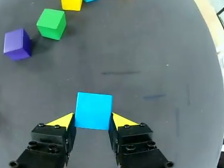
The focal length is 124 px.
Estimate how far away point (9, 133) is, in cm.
12.0
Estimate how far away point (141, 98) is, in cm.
15.7
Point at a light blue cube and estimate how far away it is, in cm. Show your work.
Pixel: (93, 110)
Endpoints: (75, 109), (112, 113)
Apparent span = sqrt((112 - 75)^2 + (113 - 109)^2) = 37 px
True span ≈ 3.2 cm
Depth = focal length * true span / apparent span = 124 * 3.2 / 37 = 10.7 cm
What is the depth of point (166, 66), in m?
0.176
